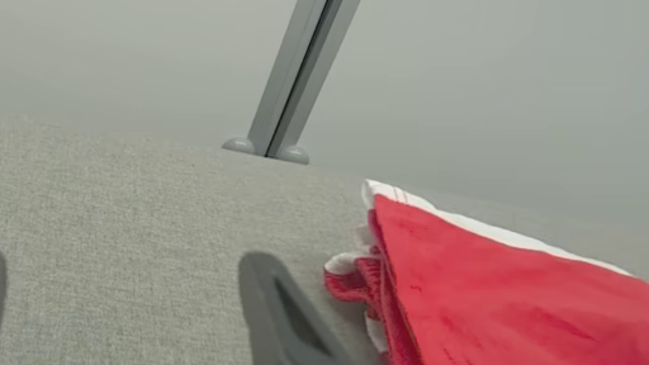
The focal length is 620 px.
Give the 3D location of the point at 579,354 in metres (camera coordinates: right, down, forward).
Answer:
(0.095, 0.067, 0.268)

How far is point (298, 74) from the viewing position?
74.4 cm

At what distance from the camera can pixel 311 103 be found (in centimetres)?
74.0

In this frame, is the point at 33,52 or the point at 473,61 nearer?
the point at 33,52

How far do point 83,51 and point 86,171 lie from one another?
0.347 metres

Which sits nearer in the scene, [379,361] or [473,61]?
[379,361]

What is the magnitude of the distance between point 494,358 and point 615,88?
66.0cm

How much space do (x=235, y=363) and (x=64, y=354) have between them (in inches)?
2.70

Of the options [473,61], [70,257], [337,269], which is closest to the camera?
[70,257]

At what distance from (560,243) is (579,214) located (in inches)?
18.32

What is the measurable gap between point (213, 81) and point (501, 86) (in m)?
0.326

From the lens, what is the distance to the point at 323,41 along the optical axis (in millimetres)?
713

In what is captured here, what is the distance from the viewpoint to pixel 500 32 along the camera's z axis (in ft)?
2.469

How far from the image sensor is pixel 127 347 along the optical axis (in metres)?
0.228

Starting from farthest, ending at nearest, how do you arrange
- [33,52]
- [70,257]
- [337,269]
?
[33,52] > [337,269] > [70,257]

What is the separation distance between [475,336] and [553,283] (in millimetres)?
64

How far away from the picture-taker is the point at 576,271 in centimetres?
30.8

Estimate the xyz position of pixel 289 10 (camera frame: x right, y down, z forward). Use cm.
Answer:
(-3.8, -17.8, 67.3)

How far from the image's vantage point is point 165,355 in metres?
0.233

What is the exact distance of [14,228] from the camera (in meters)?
0.262

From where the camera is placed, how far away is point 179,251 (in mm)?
294

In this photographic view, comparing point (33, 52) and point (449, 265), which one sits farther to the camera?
point (33, 52)

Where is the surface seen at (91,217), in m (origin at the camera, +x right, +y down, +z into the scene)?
(-0.113, 0.017, 0.293)
